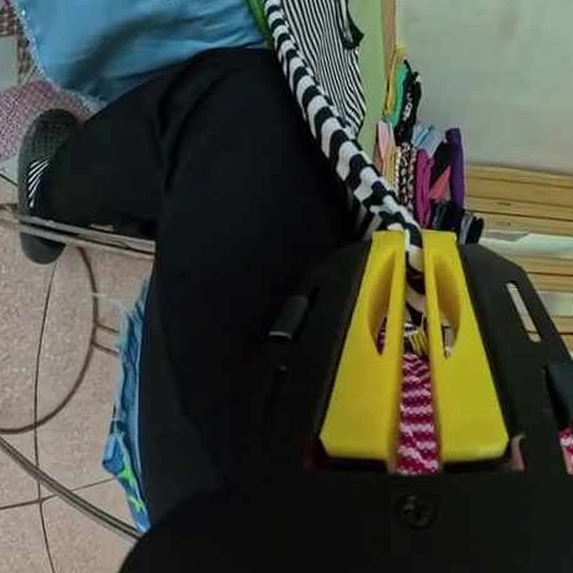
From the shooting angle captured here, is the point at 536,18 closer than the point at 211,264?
No

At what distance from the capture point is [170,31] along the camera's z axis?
329 mm

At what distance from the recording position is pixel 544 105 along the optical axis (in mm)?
1395

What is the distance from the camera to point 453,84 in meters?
1.515

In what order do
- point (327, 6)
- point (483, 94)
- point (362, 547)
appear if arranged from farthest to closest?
point (483, 94) → point (327, 6) → point (362, 547)

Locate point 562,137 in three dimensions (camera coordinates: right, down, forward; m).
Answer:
(1.691, -0.948, 1.582)

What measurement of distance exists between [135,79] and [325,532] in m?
0.505

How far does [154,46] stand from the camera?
353mm

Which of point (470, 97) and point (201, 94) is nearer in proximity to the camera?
point (201, 94)

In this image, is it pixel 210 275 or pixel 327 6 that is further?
pixel 327 6

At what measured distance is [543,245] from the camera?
6.284 ft

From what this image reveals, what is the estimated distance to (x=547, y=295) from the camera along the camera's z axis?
1.834 m

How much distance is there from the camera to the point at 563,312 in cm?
178.4

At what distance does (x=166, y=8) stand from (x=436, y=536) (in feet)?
1.416

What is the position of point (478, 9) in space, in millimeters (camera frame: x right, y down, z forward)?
(728, -1205, 1033)

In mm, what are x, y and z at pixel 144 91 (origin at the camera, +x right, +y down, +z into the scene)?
(-181, -210, 365)

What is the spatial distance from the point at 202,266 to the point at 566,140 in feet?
7.903

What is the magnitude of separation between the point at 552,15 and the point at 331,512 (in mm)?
1797

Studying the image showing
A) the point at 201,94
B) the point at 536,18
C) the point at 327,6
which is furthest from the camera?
the point at 536,18

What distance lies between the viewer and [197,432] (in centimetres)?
22.4

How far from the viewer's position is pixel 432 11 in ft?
3.736

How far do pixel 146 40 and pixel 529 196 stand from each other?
97.18 inches

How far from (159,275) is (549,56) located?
188.1 centimetres
